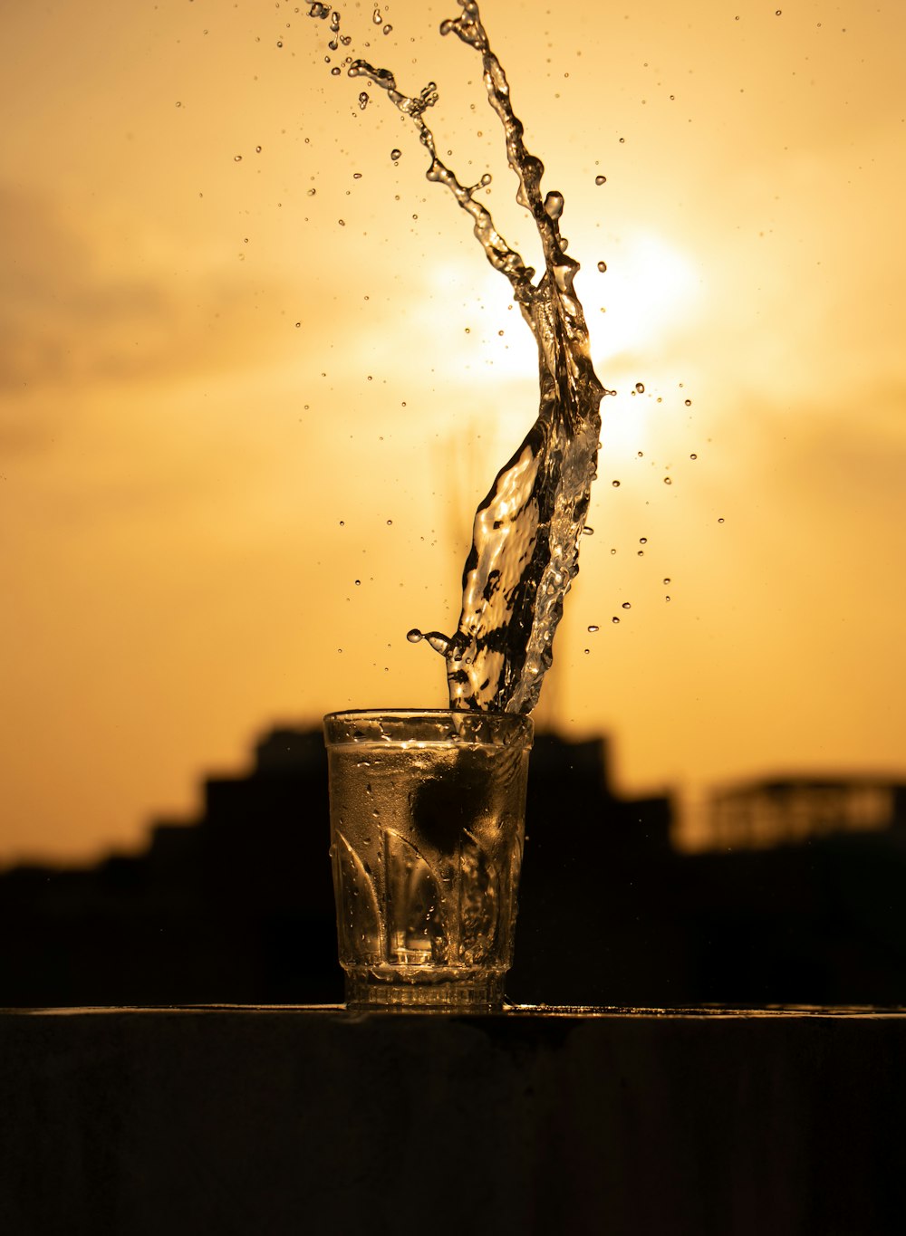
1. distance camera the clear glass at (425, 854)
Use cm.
77.0 cm
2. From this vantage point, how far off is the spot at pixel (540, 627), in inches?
37.4 in
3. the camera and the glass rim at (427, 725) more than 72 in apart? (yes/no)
No
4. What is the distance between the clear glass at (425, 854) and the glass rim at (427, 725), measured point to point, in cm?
4.3 cm
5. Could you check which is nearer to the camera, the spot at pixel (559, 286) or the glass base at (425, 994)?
The glass base at (425, 994)
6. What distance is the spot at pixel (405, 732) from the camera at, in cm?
77.1 cm
